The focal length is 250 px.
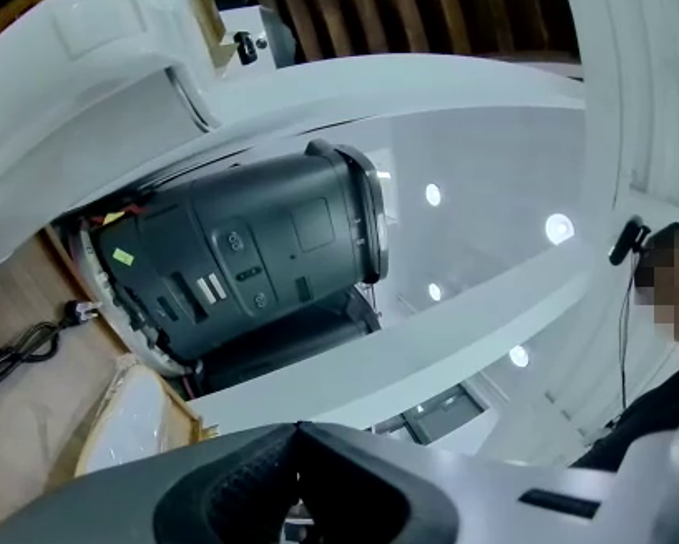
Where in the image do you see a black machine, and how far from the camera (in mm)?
(249, 261), 760 mm

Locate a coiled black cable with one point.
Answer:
(0, 364)

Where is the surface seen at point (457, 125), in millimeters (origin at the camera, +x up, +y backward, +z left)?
(1961, -3086, -1590)

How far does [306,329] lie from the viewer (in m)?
1.194

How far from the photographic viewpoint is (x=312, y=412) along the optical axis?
26.68 inches

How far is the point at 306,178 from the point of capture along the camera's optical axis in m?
0.765

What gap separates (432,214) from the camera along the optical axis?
154.92 inches

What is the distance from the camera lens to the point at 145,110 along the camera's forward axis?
0.329 feet

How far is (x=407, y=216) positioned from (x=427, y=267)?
1.059 meters

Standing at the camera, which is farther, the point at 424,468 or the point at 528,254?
the point at 528,254

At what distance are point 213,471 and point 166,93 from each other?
17.1 centimetres

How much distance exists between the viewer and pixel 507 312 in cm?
91.4

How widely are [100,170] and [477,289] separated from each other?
1231mm

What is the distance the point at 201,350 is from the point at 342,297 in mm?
723

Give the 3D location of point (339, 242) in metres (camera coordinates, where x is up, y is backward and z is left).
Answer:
(0.101, -0.870, -0.001)

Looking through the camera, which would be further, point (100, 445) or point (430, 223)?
point (430, 223)

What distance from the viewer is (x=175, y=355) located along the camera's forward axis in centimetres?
80.6

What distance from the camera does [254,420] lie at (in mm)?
666

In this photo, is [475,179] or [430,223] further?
[430,223]
